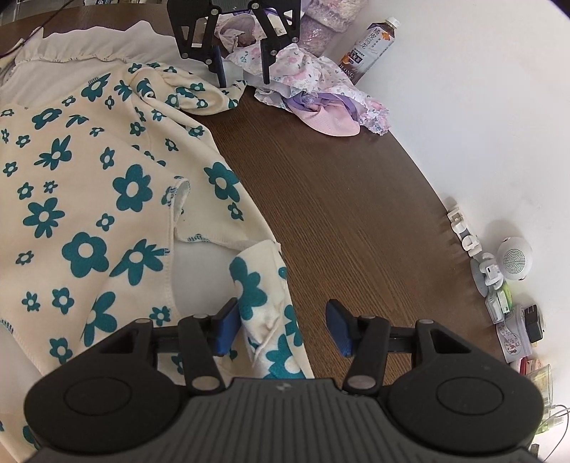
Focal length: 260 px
Question: What's the 3D distance point x=445, y=286 to point x=330, y=417 in m?
Answer: 0.368

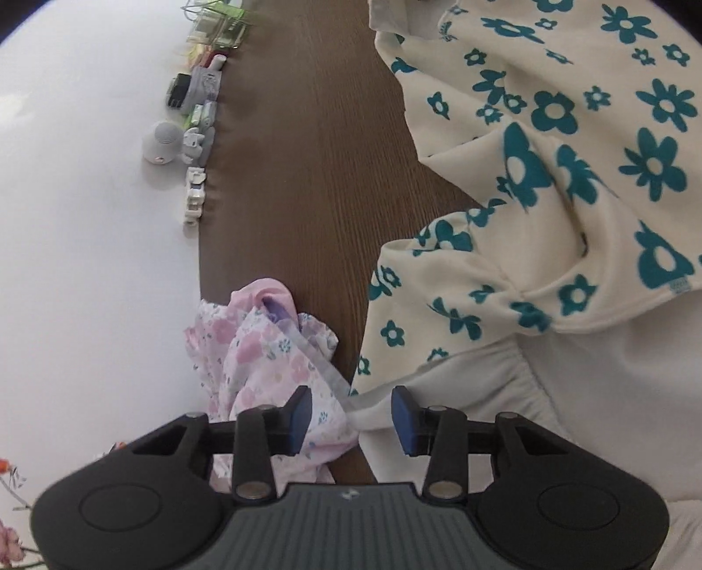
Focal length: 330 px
Question: What's the 3D distance point x=427, y=253 to point x=550, y=261 in m?
Answer: 0.057

